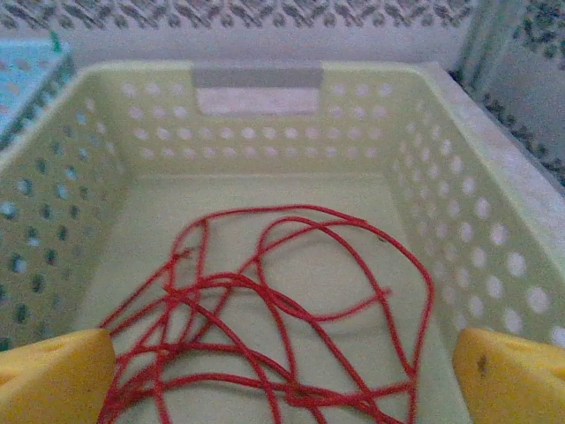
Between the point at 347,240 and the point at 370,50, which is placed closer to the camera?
the point at 347,240

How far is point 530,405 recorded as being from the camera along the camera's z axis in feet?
0.222

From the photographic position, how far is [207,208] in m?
0.237

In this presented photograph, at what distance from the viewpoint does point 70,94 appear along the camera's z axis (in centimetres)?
20.3

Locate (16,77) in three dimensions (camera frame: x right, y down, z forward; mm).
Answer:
(-184, -95, 237)

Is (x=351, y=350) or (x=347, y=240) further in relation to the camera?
(x=347, y=240)

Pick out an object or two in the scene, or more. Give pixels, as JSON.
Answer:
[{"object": "red cable", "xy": [265, 296]}]

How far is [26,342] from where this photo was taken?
15.9 centimetres

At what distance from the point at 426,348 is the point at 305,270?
7.4 cm

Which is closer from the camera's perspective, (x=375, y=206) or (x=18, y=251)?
(x=18, y=251)

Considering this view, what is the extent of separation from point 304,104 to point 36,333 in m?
0.286

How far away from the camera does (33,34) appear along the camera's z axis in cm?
38.9

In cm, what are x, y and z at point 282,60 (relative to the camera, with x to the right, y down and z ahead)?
(-0.1, -19.4, 43.3)

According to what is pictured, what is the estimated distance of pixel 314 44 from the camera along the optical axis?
423 millimetres

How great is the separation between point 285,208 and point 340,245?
1.77 inches

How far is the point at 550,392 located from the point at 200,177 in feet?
0.759

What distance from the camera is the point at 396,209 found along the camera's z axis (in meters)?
0.234

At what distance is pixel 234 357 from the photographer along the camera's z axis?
0.168 m
